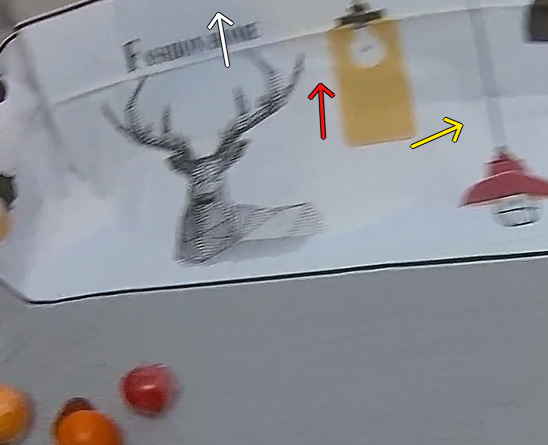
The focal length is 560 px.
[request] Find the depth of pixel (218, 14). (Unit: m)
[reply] Its depth is about 0.50 m.
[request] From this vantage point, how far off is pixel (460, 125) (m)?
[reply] 0.44 m, roughly.
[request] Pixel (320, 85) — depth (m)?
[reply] It's roughly 0.48 m from the lens.
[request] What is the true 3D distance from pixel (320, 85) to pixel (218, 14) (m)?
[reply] Around 0.12 m, point to point.
